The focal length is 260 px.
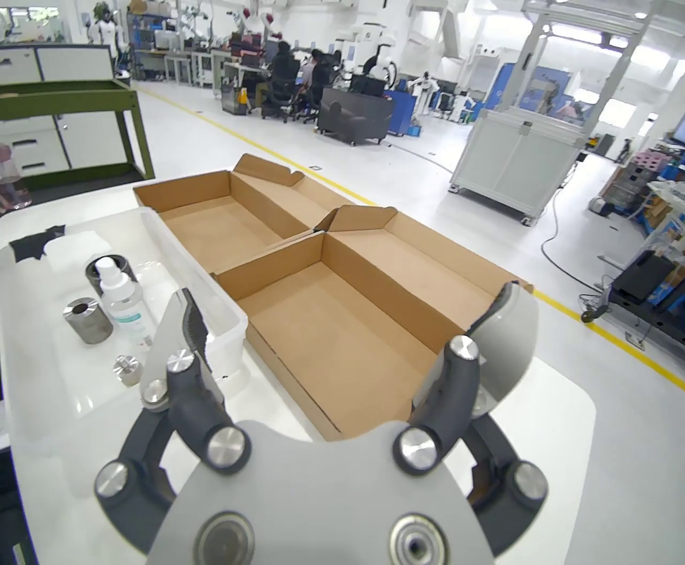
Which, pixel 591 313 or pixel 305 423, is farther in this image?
pixel 591 313

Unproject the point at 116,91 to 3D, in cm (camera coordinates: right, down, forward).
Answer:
(-61.4, -50.5, 67.4)

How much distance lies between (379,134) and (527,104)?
176.9 centimetres

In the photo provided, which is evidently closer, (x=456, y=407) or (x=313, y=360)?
(x=456, y=407)

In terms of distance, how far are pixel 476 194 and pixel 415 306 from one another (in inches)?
111.71

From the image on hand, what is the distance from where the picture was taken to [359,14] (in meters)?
4.974

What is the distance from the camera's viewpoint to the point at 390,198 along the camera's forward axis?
223.4 cm

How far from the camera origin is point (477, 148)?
2224 mm

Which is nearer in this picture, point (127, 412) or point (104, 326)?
point (127, 412)

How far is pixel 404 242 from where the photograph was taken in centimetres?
58.2

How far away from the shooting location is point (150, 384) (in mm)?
81

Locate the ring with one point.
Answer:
(91, 270)

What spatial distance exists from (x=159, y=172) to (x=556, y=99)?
128.22 inches

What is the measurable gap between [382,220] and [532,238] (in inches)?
87.70

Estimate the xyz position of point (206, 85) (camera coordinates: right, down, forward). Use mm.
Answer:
(-2497, -3607, 4850)

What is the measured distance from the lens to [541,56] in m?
1.871

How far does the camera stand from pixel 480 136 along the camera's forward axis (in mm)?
2168

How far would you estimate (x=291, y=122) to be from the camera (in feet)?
12.602
